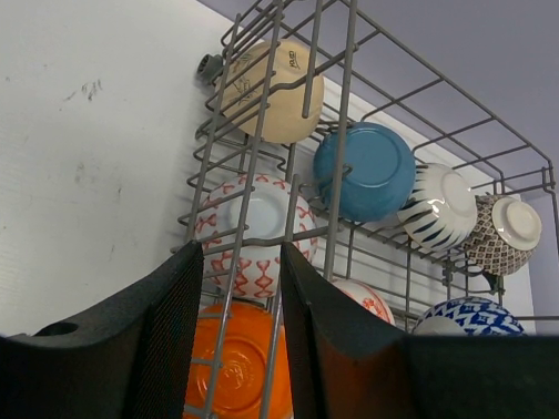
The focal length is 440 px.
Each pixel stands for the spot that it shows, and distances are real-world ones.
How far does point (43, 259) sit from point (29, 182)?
0.068 meters

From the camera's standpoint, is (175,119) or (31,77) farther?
(175,119)

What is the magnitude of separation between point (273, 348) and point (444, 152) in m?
0.613

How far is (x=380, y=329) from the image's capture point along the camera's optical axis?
0.079 meters

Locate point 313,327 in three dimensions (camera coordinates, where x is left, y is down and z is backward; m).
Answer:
(-0.006, 0.022, -0.081)

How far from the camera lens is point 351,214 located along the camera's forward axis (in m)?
0.470

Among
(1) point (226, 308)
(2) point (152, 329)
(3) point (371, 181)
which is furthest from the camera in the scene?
(3) point (371, 181)

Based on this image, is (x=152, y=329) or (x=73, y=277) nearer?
(x=152, y=329)

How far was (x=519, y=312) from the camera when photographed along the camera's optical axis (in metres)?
0.820

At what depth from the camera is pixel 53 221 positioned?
366 millimetres

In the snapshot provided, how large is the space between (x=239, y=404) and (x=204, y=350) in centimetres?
4.4

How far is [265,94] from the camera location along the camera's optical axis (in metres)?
0.326

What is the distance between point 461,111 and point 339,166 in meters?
0.501

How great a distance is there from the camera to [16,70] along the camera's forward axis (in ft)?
1.223

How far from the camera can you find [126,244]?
1.315 feet

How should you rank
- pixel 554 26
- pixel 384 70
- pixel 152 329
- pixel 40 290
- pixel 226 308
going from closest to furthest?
pixel 152 329 < pixel 226 308 < pixel 40 290 < pixel 554 26 < pixel 384 70

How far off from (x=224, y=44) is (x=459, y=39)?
0.283 metres

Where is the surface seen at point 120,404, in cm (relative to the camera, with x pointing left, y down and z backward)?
(2.5, 3.0, -6.7)

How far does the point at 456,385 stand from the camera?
33 millimetres

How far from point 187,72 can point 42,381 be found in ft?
1.568

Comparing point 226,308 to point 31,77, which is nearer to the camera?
point 226,308

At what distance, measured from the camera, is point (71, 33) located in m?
0.411

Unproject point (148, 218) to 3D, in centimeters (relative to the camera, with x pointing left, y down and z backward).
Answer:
(12.9, 0.9, -41.9)
